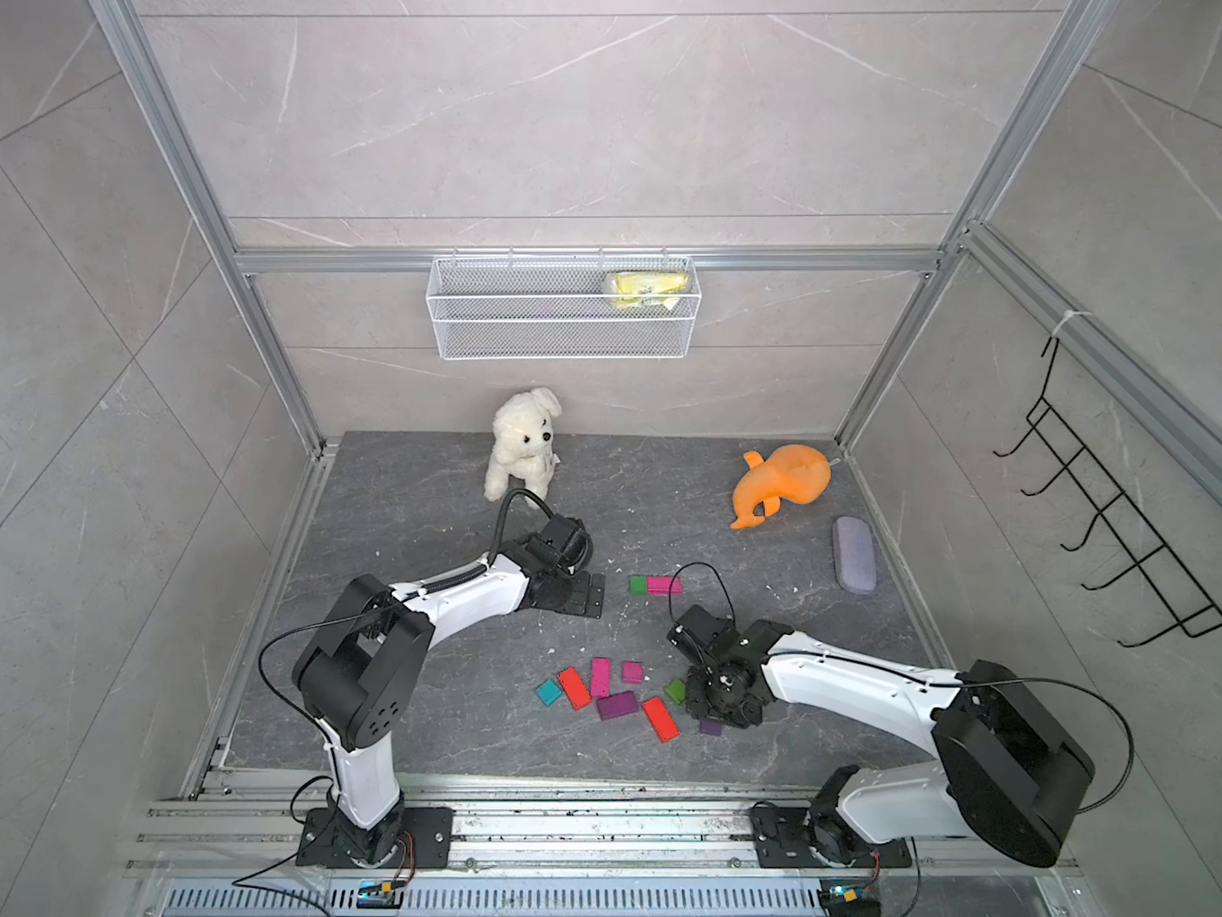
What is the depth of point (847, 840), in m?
0.653
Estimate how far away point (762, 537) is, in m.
1.072
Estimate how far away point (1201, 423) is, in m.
0.580
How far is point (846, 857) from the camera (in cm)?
66.1
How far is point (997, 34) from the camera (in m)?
0.722
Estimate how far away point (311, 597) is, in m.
0.994
